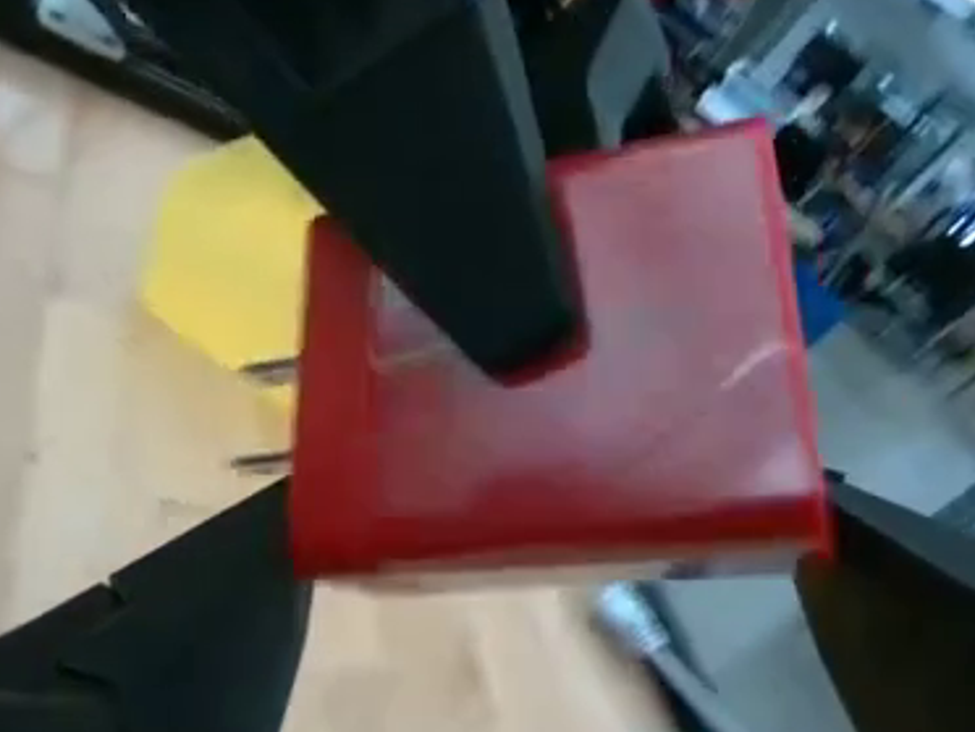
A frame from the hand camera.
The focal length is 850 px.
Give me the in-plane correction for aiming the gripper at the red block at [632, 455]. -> It needs 0.2 inches to the right and 0.7 inches up.
